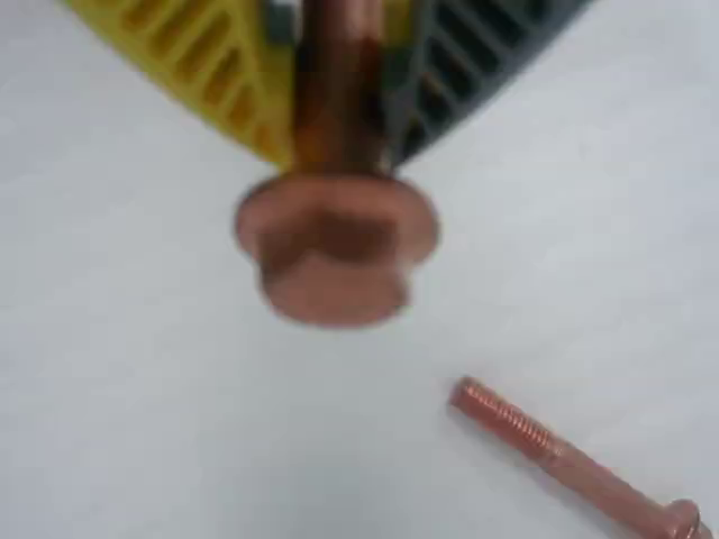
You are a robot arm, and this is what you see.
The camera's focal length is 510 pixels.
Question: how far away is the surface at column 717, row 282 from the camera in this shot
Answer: about 24.1 cm

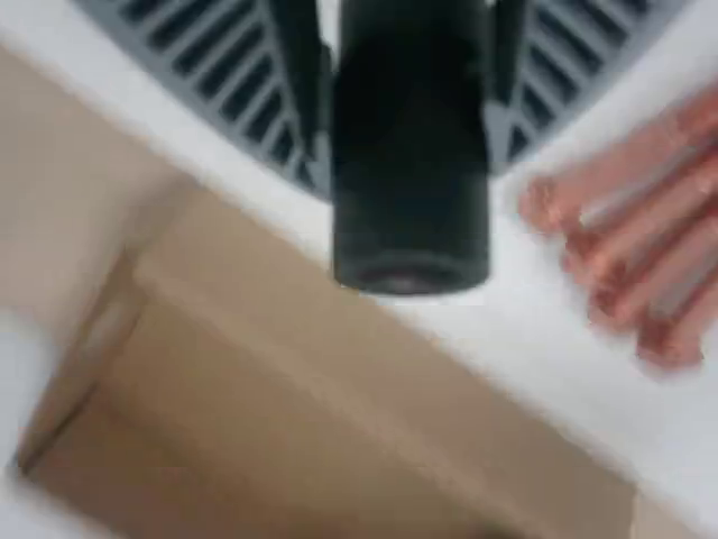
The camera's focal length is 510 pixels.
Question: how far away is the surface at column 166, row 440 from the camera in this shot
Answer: about 28.6 cm

